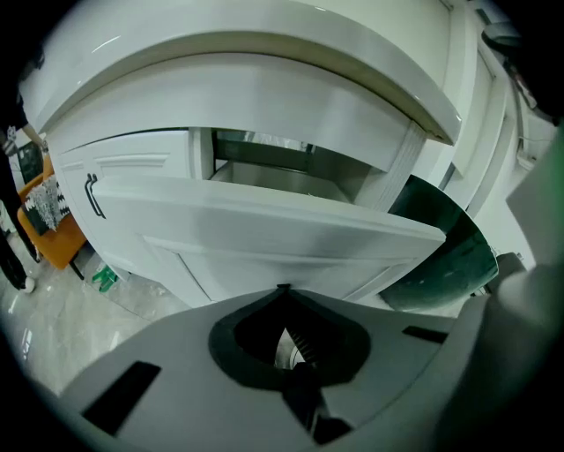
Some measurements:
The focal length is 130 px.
Q: the point at (270, 131) further from lens than the point at (328, 190)
(A) No (B) Yes
A: (A) No
Q: Give me the range from the camera to the point at (352, 128).
(A) 0.132 m (B) 0.083 m (C) 0.210 m (D) 0.333 m
A: (A) 0.132 m
Q: What's the distance to the point at (340, 114) from the camera position?
(A) 0.210 m (B) 0.122 m (C) 0.360 m (D) 0.071 m
A: (B) 0.122 m
Q: How much distance separates the camera from the point at (393, 128)?
(A) 0.260 m (B) 0.061 m (C) 0.126 m (D) 0.030 m
A: (C) 0.126 m
